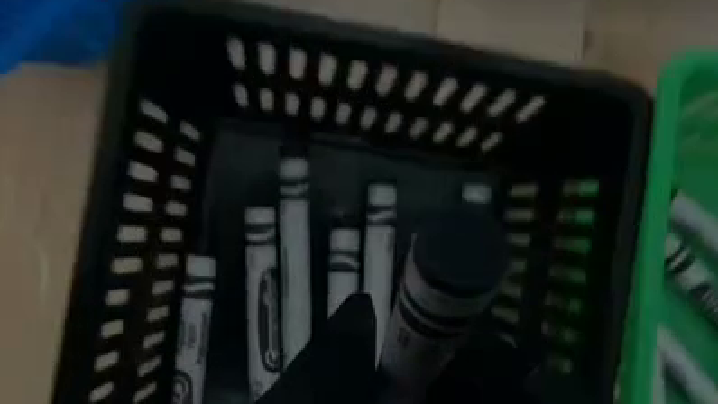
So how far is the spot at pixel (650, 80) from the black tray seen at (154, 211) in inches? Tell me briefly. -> About 6.0 inches.
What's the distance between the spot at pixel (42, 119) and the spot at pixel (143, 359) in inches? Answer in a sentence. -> It's about 3.0 inches.
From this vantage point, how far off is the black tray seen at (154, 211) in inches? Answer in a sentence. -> That's 5.4 inches.
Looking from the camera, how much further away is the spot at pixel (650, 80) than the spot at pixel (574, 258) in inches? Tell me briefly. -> 1.9 inches.
